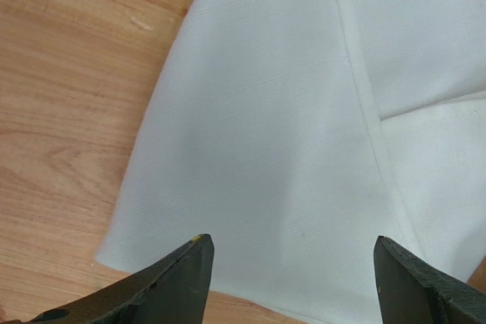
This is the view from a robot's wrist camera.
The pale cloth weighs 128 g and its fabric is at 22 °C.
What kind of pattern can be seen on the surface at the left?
Wood grain
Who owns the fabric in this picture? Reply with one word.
Unknown
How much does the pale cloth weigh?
128 g
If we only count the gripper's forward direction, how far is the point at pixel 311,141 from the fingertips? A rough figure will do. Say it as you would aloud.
seven centimetres
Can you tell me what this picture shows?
A pale, mostly plain piece of cloth with a seam lies on a wooden surface, with two black gripper fingers at the bottom of the view.
